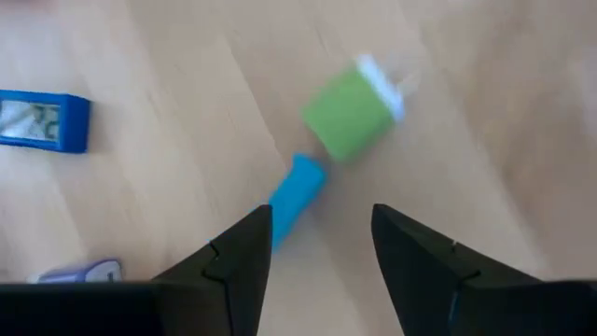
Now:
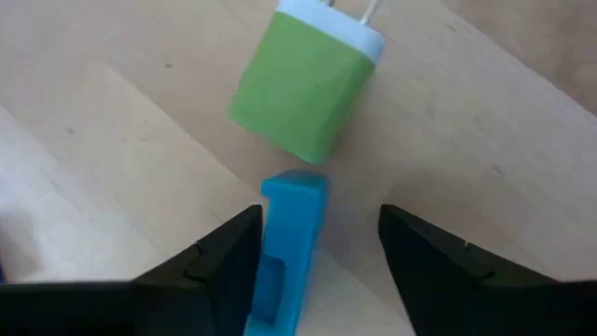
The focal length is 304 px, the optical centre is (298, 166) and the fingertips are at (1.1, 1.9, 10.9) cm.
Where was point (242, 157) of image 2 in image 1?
[285, 133]
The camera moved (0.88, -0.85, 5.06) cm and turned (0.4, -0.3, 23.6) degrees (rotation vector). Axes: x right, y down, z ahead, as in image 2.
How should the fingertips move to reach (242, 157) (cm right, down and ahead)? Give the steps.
Match in image 1: (285, 133)
Lens distortion: small
With the camera's turn undone = (285, 133) rotated by (-0.4, 0.3, -23.6) degrees = (275, 143)
Shift in x = 275 - 242 = 33 px
Pixels from centre = 275 - 298 = -23 px
Depth = (focal length * move right - pixels from centre * move ahead) / shift = (304 * 0.88 - (-23) * 5.06) / 33 = (267.52 - (-116.38)) / 33 = 383.9 / 33 = 11.6 cm
Right of the camera = (x - centre x) * depth / focal length = (242 - 298) * 11.6 / 304 = -2.1 cm
Down from the camera = (y - centre y) * depth / focal length = (157 - 166) * 11.6 / 304 = -0.3 cm
From the fingertips = (right, down, depth) - fingertips = (-2.1, -0.3, 11.6) - (1.1, 1.9, 10.9) = (-3.2, -2.2, 0.7) cm
Would closing now pinch that exact spot? no
